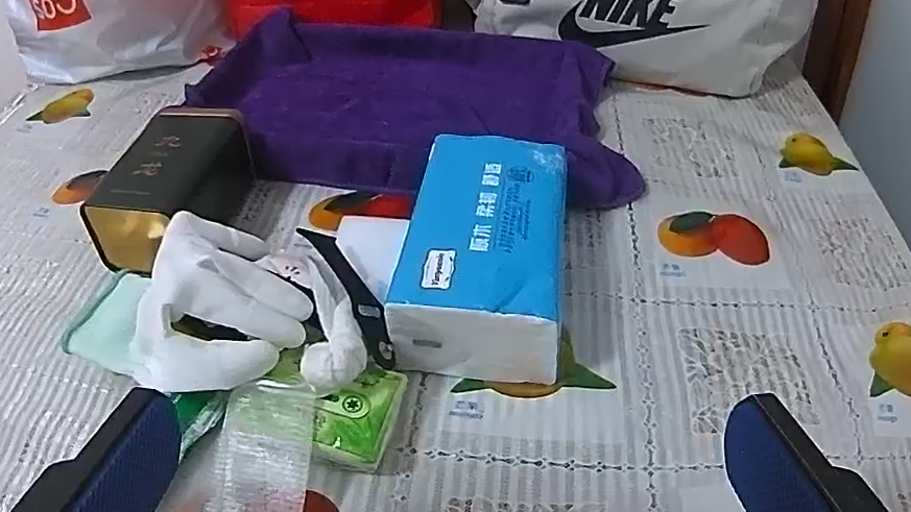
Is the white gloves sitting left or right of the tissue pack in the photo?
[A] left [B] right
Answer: A
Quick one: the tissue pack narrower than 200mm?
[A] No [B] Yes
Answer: B
